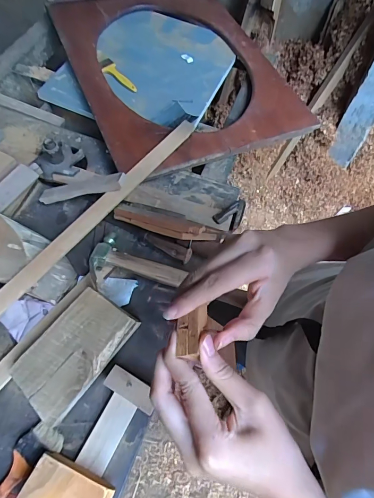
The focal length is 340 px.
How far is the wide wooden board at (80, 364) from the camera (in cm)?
56.3
